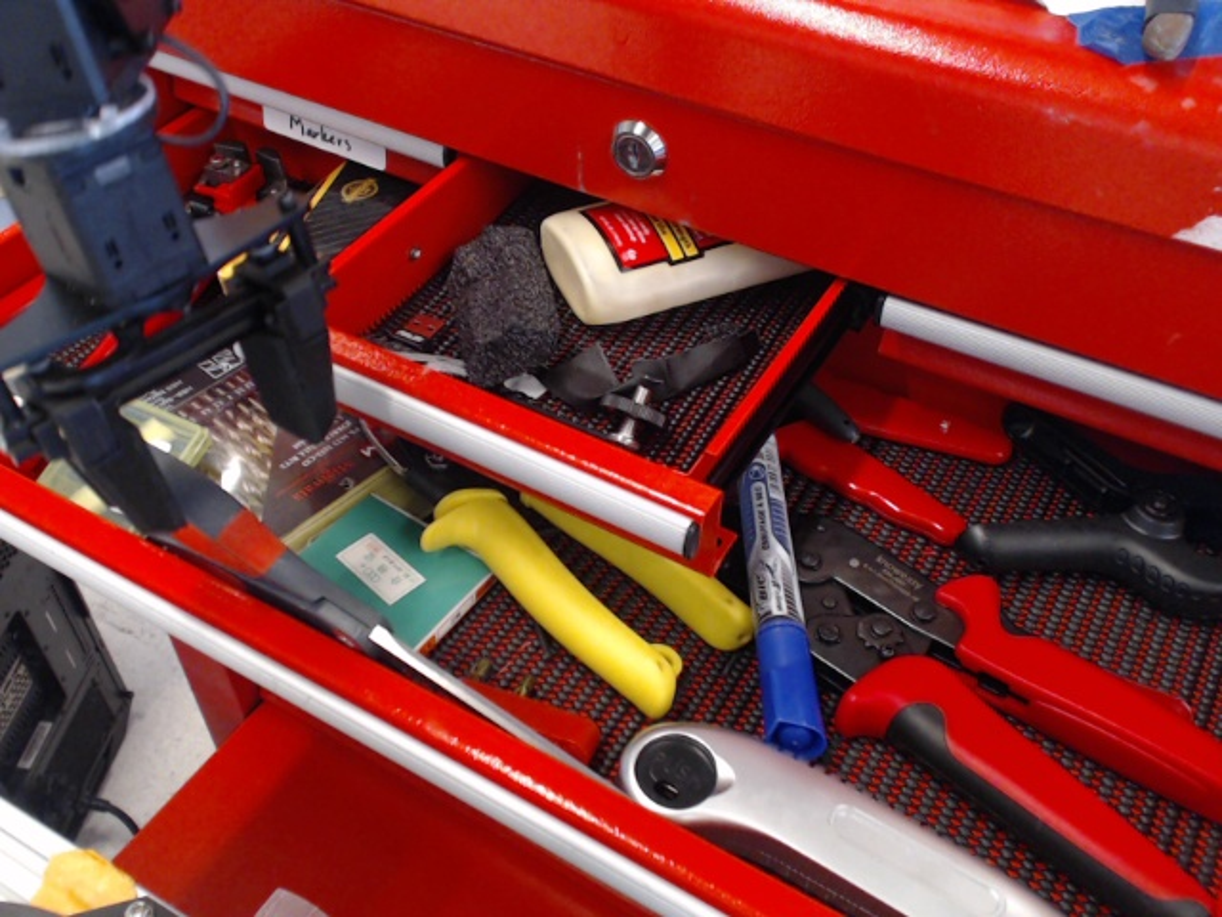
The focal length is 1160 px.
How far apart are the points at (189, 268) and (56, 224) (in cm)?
3.3
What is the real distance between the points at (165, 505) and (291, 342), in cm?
5.6
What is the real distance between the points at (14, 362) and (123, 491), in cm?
4.3
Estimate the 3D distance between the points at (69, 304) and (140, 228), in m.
0.030
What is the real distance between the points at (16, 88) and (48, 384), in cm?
7.1
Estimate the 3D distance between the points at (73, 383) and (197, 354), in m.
0.035
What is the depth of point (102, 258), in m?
0.285
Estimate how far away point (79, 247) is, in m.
0.285
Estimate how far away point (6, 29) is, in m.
0.257
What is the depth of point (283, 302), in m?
0.322
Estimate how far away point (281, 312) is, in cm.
32.3
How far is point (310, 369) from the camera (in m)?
0.337
